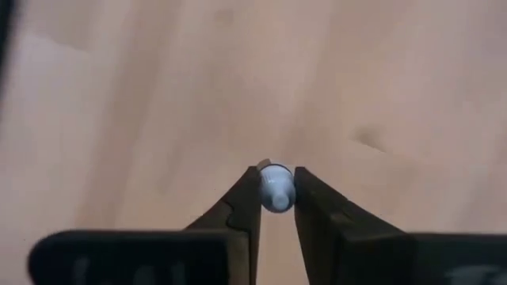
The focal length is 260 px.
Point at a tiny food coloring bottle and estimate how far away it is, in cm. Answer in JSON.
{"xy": [276, 188], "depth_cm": 9.5}
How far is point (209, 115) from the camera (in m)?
0.169
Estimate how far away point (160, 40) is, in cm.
16.1
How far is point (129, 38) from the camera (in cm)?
16.0
